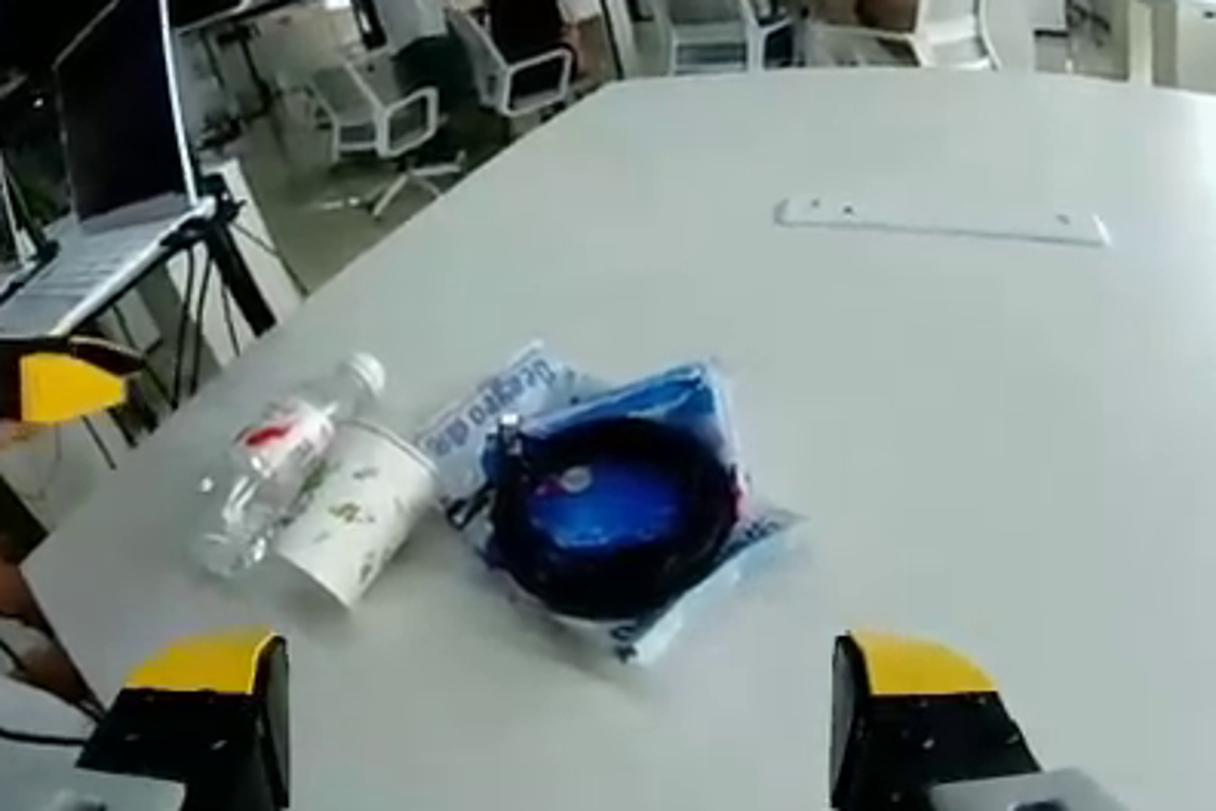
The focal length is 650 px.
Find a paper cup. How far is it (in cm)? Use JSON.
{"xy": [373, 486], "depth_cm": 29.7}
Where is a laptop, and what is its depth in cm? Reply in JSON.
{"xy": [127, 148], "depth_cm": 54.1}
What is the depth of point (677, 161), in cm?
69.6
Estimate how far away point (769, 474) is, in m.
0.303
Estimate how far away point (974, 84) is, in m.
0.721
